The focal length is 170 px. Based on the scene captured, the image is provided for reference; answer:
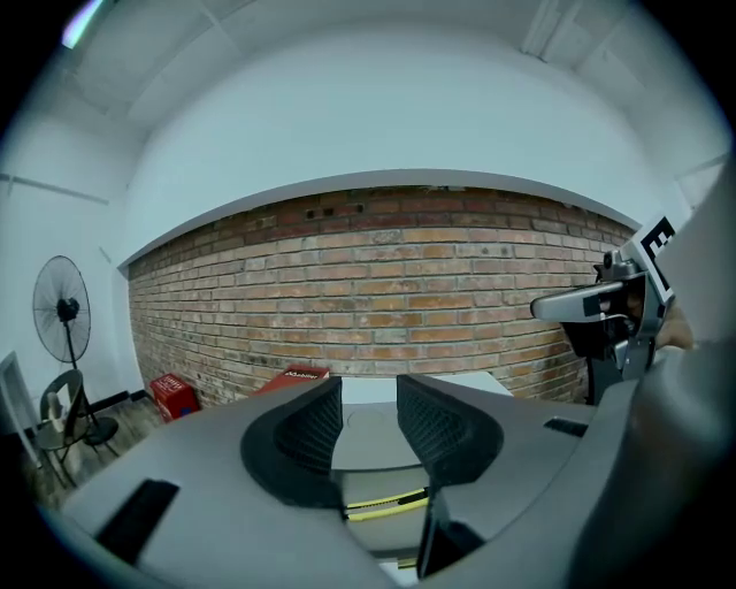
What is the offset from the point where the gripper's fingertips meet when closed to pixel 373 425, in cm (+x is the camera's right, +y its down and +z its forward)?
(0.0, 21.4, 19.4)

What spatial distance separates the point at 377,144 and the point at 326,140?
16.7 centimetres

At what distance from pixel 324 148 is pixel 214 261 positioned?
2.293ft

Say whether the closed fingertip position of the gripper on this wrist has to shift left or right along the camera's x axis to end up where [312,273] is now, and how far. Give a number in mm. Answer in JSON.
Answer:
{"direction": "left", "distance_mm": 212}

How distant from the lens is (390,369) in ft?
1.916

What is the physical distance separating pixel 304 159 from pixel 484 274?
71.0 cm

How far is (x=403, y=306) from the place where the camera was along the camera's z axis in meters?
0.575

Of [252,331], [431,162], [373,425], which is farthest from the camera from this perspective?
[252,331]

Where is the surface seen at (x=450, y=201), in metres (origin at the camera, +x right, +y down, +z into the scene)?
(0.289, -0.329, 0.544)

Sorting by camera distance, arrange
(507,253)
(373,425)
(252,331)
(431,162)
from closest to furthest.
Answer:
(373,425)
(431,162)
(507,253)
(252,331)

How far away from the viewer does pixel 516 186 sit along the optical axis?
1.436 ft

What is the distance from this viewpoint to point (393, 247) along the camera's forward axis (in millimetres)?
573

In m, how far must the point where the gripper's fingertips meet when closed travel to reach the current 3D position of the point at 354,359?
0.521

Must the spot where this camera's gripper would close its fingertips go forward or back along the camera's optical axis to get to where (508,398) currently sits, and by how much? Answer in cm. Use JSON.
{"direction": "back", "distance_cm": 5.5}

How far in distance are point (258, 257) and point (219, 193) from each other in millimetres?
302

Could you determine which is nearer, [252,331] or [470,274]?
[470,274]

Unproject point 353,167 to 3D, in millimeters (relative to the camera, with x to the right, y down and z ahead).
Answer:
(-45, -365, 434)

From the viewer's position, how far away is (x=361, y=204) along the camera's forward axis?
57.8 centimetres

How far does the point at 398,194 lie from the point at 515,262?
497mm

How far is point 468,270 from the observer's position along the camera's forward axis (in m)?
0.547

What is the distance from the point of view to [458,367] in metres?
0.558

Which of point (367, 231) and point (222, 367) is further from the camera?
point (222, 367)

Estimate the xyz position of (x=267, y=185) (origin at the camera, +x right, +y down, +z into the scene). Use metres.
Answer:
(-0.331, -0.353, 0.465)

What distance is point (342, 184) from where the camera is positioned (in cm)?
49.8

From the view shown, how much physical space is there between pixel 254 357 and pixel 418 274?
736mm

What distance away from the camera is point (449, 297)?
0.557 metres

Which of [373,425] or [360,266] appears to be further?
[360,266]
